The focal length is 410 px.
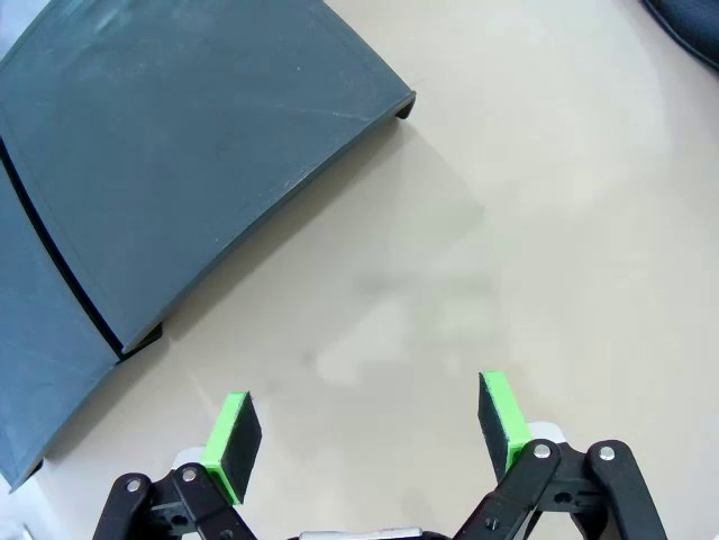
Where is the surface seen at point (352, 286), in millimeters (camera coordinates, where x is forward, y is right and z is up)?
(250, -6, -6)

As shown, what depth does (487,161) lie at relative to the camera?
0.800ft

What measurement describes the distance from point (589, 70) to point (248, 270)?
281mm

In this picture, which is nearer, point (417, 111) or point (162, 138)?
point (162, 138)

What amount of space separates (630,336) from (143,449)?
356 mm

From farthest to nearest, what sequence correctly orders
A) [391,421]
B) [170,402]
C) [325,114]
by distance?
[170,402]
[391,421]
[325,114]

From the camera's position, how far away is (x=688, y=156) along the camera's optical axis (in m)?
0.219

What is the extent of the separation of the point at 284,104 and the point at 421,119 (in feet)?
0.327

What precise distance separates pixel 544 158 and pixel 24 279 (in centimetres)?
35.1

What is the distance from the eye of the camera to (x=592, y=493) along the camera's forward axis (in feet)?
0.271

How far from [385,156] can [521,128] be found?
93 millimetres

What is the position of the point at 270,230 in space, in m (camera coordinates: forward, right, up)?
(0.263, -0.060, 0.030)

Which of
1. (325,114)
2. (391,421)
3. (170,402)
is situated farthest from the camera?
(170,402)

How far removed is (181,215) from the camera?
201 millimetres

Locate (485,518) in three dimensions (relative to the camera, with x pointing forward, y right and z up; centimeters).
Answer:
(7.3, 2.6, -5.1)

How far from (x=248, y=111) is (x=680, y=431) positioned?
1.105 ft

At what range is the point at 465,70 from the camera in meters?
0.252

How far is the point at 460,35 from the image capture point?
25.5 centimetres

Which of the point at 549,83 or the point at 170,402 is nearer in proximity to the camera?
the point at 549,83

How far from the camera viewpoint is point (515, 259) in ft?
0.773

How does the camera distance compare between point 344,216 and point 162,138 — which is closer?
point 162,138

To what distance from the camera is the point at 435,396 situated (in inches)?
9.27

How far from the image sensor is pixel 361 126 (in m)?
0.194
